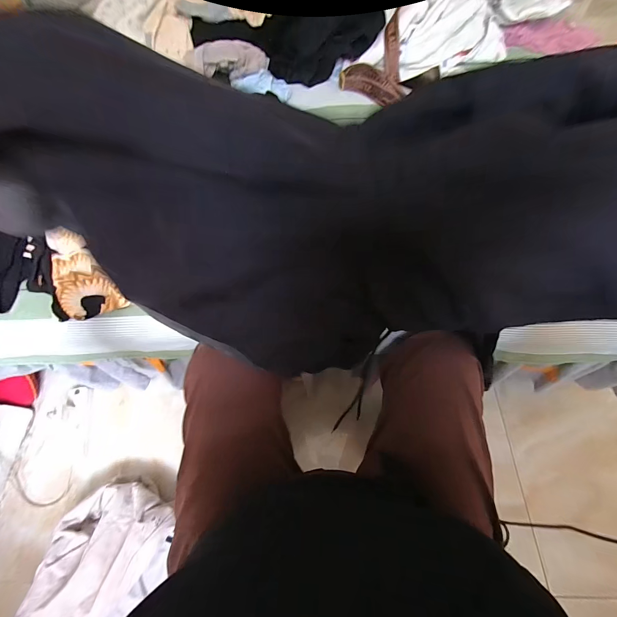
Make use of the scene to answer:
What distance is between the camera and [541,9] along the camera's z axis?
2.512 feet

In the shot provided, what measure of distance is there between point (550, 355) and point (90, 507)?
1009 mm

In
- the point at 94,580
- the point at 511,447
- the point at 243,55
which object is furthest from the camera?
the point at 511,447

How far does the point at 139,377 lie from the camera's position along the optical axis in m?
0.753

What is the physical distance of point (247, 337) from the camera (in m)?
0.300

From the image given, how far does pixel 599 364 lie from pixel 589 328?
222mm

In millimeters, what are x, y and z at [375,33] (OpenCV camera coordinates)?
(165, -671, 726)

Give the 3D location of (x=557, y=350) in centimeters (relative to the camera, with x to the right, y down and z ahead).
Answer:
(45.0, 7.7, 53.7)

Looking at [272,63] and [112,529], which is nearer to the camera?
[112,529]

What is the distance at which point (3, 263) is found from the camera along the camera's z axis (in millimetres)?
512

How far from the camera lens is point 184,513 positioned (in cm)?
37.7

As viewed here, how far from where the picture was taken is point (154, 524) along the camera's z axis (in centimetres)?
60.6

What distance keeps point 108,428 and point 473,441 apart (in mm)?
877

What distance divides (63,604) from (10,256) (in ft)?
2.026

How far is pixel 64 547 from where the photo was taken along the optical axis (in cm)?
59.7

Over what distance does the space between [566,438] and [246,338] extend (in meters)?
1.041

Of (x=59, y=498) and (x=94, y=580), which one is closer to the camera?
(x=94, y=580)

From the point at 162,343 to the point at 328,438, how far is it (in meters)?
0.485

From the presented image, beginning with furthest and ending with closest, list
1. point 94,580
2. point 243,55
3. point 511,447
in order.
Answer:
point 511,447, point 243,55, point 94,580

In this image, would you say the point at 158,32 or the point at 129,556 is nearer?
the point at 129,556

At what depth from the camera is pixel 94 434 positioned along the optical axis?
79.2cm

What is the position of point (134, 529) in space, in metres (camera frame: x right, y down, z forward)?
(-0.345, 0.437, 0.589)

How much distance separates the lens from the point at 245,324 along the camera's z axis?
0.945ft
